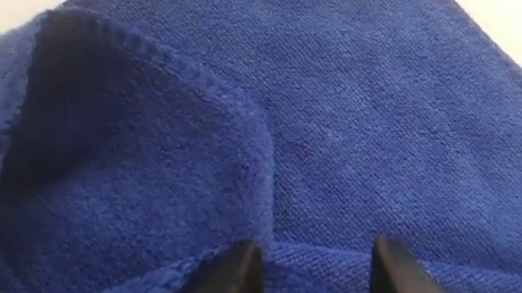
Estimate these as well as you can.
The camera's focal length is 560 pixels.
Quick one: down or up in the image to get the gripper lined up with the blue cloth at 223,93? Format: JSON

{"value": "up"}

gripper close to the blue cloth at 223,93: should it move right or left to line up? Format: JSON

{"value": "left"}

